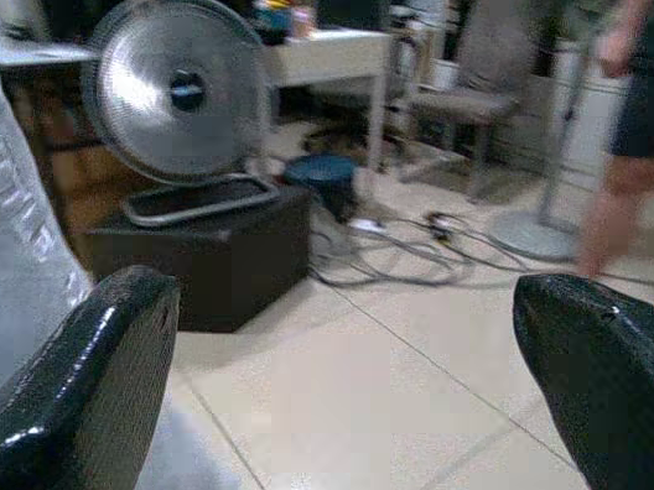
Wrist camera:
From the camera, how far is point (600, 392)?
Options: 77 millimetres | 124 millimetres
77 millimetres
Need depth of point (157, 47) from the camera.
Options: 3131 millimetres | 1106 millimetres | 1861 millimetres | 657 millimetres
1106 millimetres
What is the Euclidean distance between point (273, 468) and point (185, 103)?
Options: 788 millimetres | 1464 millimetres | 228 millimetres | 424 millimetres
788 millimetres
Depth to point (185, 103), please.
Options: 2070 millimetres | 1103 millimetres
1103 millimetres
